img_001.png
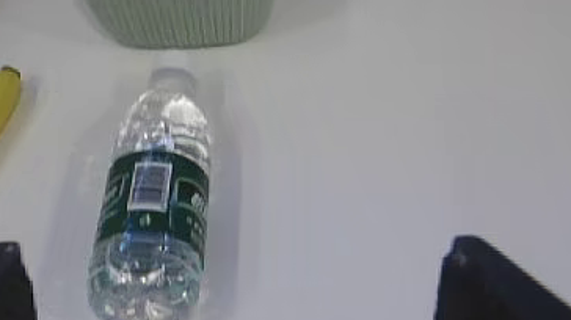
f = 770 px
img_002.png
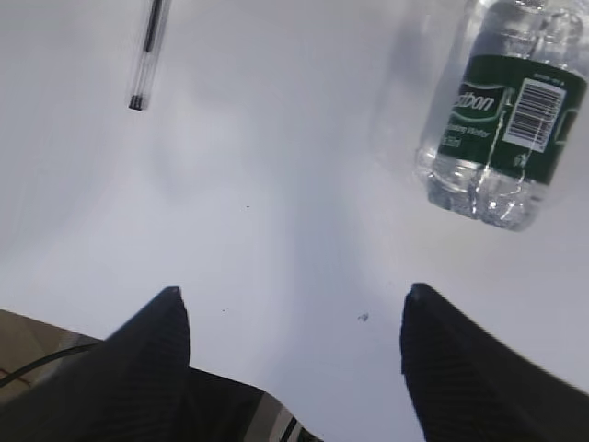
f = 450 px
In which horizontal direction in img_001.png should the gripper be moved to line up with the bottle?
left
